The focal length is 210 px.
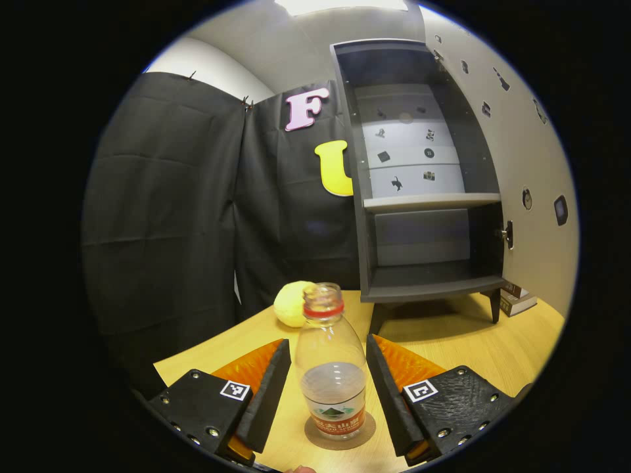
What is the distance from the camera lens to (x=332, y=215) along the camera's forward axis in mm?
911

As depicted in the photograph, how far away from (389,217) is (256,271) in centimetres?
75.6

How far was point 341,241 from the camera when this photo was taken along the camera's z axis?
903 millimetres

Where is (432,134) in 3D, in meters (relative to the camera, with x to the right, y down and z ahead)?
(0.403, -0.413, 0.564)

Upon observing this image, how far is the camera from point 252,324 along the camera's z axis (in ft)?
1.96

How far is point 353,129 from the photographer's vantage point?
44.9 cm

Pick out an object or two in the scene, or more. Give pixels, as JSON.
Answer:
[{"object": "round brown coaster", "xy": [339, 444]}]

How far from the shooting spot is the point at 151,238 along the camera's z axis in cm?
71.4

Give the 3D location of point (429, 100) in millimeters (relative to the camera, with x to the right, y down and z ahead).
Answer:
(428, -606, 543)

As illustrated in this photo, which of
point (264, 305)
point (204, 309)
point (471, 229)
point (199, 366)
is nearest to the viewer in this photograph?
point (199, 366)

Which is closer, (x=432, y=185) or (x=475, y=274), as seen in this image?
(x=475, y=274)

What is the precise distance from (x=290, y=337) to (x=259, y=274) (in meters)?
0.62

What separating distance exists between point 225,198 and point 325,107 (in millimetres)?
815

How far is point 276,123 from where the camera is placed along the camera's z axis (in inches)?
42.49

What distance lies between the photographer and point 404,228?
0.64 metres

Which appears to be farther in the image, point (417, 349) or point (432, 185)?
point (432, 185)

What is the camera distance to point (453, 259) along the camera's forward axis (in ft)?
1.92

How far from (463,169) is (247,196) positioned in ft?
3.36
